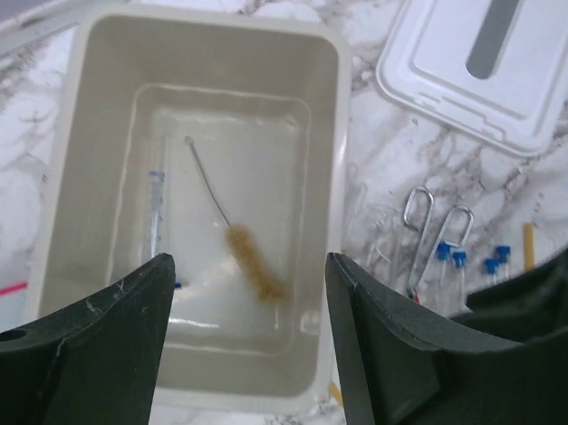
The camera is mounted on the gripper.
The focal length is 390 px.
Query: For someone behind the camera facing the same way, is the white lid on their left-hand side?
Result: No.
Query: Hooking the white lid and towing it rightward across the picture would take it which way, away from the centre or toward the centre?
Result: Away from the centre.
